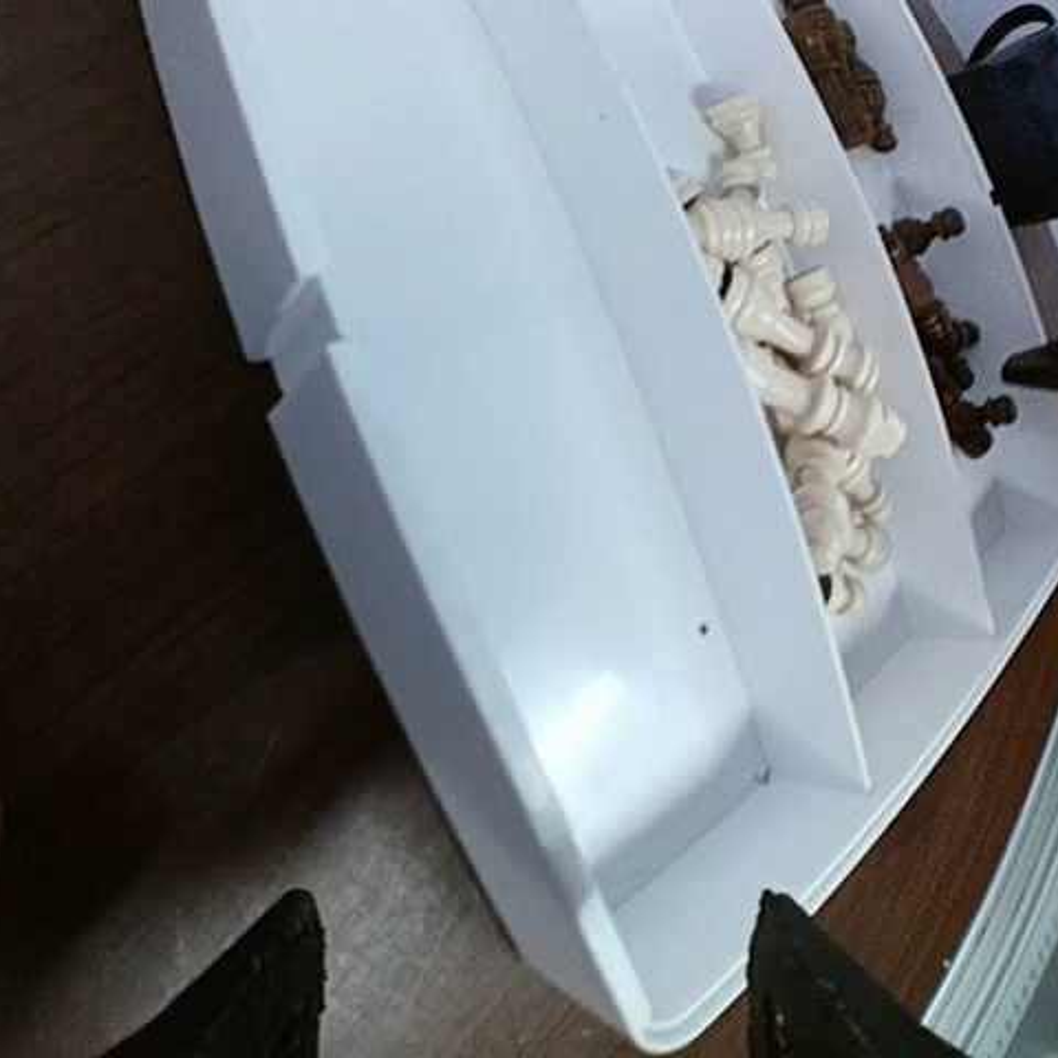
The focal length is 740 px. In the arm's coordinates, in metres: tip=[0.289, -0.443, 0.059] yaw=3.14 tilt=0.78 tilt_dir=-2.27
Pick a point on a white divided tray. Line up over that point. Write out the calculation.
White divided tray: at (519, 419)
Where the gripper would land: (402, 853)
Error right in the image: about 0.021 m
Error up in the image: about 0.086 m
Image right, in the arm's axes = (cos(yaw), sin(yaw)) = (cos(3.14), sin(3.14)) = (-1.000, 0.002)
Image up, in the arm's axes = (-sin(yaw), cos(yaw)) = (-0.002, -1.000)
Move = error right * image right + error up * image up = 0.021 * (-1.000, 0.002) + 0.086 * (-0.002, -1.000) = (-0.021, -0.086) m
Target = tip + move = (0.289, -0.443) + (-0.021, -0.086) = (0.268, -0.529) m
Distance to move = sqrt((-0.021)^2 + (-0.086)^2) = 0.089 m
Lined up to begin with (within 0.02 m)? 0.089 >= 0.02, so no
